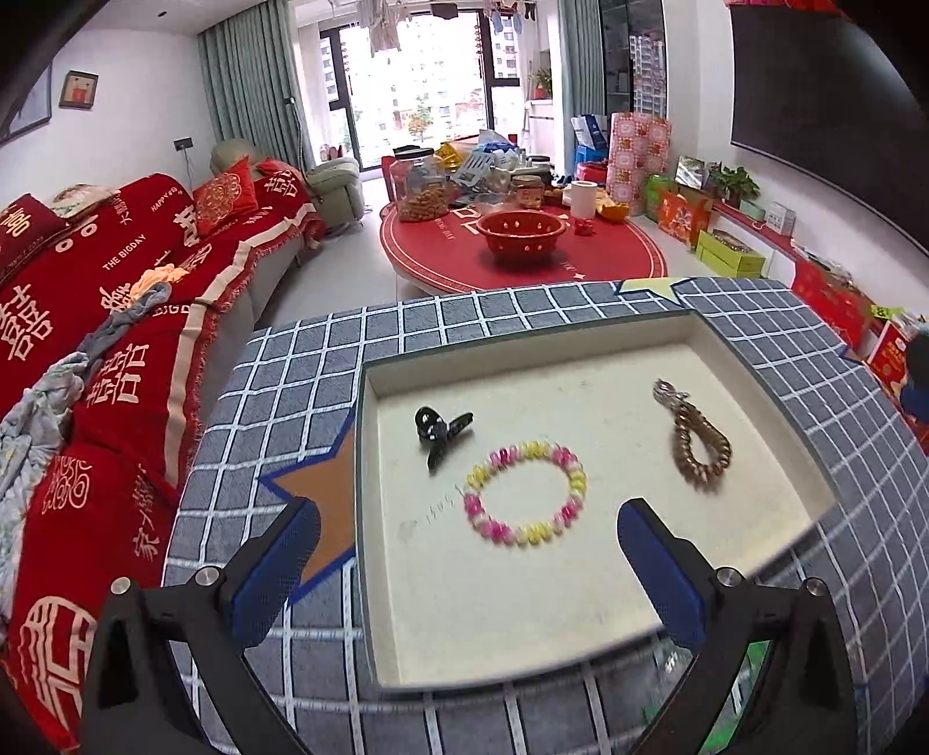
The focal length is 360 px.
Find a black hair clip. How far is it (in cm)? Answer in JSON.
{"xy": [434, 431], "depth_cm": 22.1}
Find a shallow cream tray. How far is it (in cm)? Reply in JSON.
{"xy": [459, 609], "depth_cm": 16.0}
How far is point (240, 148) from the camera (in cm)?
159.3
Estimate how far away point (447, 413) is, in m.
0.252
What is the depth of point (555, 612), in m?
0.153
